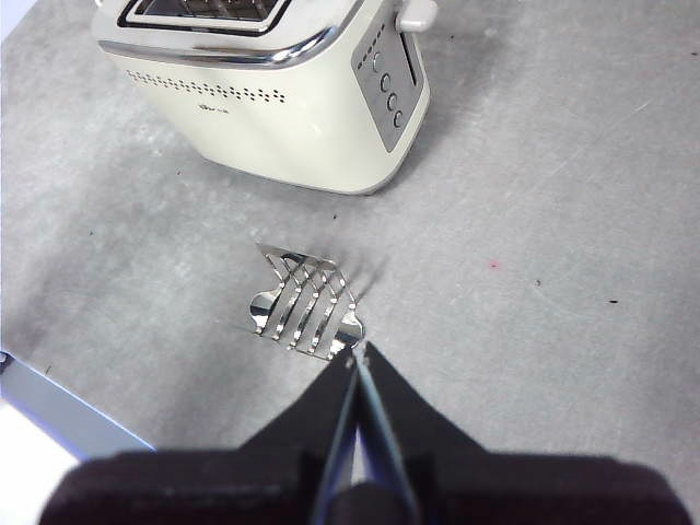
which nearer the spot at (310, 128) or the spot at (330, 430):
spot at (330, 430)
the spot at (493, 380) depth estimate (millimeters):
362
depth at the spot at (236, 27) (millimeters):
339
